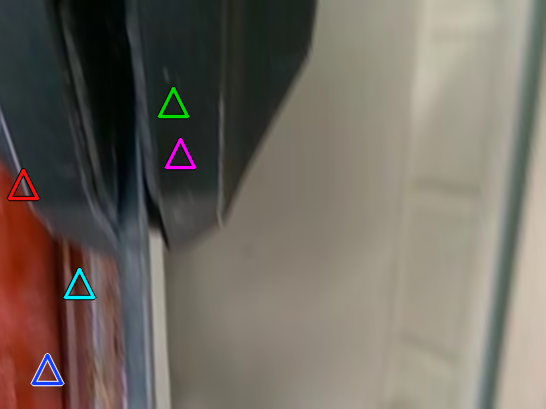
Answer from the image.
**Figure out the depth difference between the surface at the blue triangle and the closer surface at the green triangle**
6.8cm

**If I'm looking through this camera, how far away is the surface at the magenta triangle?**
7.2cm

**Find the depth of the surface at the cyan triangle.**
12.6cm

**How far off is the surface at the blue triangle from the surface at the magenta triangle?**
8.0cm

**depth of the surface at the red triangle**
7.2cm

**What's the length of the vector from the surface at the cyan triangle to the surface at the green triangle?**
6.8cm

